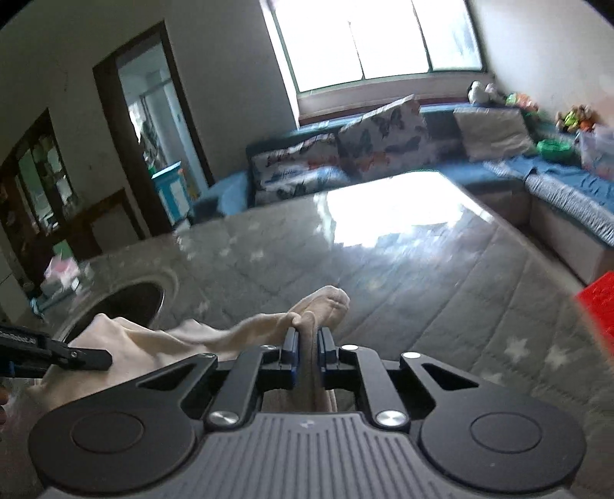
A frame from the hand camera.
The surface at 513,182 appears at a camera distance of 1.23 m.
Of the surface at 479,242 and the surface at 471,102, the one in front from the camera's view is the surface at 479,242.
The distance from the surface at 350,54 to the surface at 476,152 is 1.61 m.
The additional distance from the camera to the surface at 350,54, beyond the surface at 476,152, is 0.60 m.
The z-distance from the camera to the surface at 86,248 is 2.35 m.
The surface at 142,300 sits 0.40 m from the camera.
